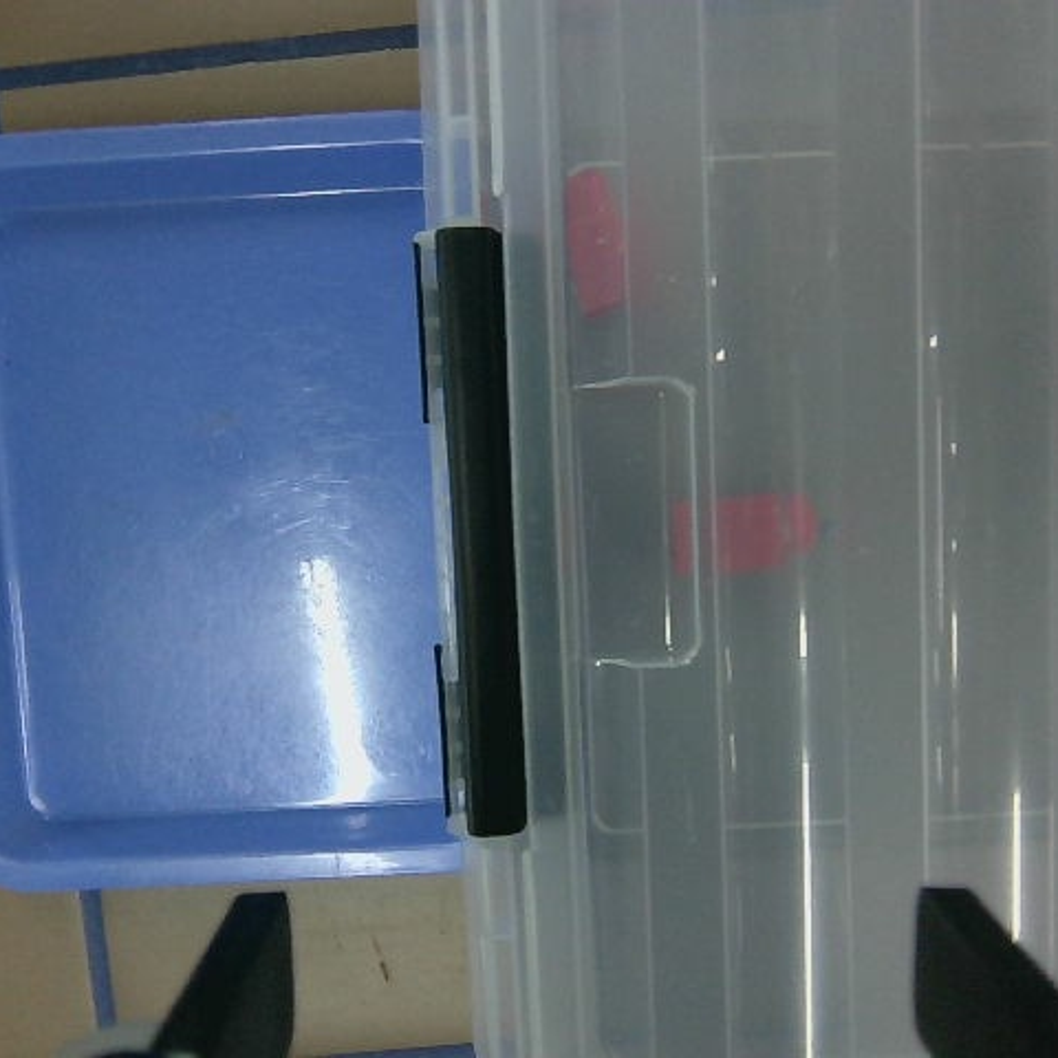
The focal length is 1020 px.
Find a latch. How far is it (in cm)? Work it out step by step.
Location: (483, 527)
Edges: (457, 227), (484, 837)
Size in the image = √((484 − 457)² + (837 − 227)²) = 611 px
Actual size ≈ 17.7 cm
Distance = focal length × actual size / size in the image = 1020 × 17.7 / 611 = 29.5 cm
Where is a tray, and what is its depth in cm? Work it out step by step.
Location: (197, 483)
Edges: (149, 129), (191, 884)
Size in the image = √((191 − 149)² + (884 − 129)²) = 756 px
Actual size ≈ 33.4 cm
Distance = focal length × actual size / size in the image = 1020 × 33.4 / 756 = 45.1 cm
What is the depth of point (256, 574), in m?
0.471
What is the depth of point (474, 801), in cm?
30.1
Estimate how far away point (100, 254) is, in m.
0.460
